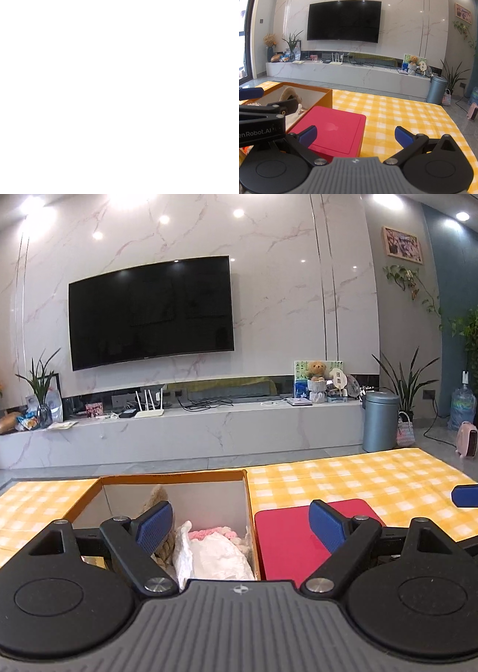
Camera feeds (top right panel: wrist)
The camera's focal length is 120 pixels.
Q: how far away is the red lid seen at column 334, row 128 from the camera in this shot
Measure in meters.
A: 0.214 m
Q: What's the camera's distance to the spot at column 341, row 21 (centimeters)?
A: 169.6 cm
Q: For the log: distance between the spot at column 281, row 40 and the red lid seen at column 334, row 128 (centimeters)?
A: 279.8 cm
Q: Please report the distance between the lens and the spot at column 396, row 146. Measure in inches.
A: 13.1 in
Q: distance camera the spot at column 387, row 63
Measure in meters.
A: 1.962 m
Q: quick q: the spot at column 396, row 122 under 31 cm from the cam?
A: no
